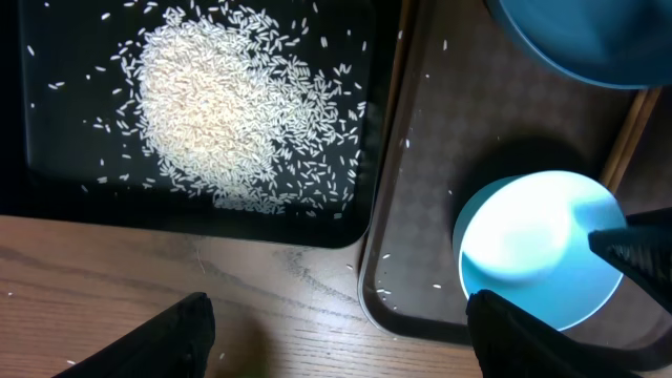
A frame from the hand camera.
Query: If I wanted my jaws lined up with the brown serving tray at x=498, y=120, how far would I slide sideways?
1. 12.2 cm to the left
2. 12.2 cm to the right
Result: 2. 12.2 cm to the right
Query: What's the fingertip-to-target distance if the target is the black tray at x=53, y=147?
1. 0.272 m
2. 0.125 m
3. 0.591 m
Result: 1. 0.272 m
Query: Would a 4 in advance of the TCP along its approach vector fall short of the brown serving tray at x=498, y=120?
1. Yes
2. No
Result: 1. Yes
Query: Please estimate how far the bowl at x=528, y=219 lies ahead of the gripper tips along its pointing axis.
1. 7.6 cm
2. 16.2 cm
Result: 2. 16.2 cm
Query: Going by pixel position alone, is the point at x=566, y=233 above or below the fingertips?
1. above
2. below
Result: 1. above
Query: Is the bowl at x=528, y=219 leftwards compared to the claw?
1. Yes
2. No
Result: 2. No
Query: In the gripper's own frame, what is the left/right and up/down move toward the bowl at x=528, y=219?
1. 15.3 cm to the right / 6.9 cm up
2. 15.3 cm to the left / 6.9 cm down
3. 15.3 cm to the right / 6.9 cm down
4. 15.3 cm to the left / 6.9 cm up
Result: 3. 15.3 cm to the right / 6.9 cm down
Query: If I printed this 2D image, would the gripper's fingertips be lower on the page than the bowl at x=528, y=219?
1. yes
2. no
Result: 1. yes
